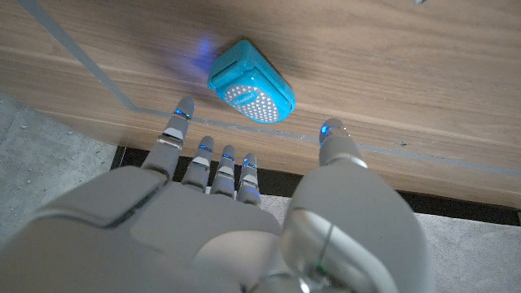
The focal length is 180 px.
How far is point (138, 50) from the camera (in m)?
0.172
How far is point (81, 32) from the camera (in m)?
0.163
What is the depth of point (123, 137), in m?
0.443
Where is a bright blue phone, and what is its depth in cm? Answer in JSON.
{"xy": [250, 80], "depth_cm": 14.2}
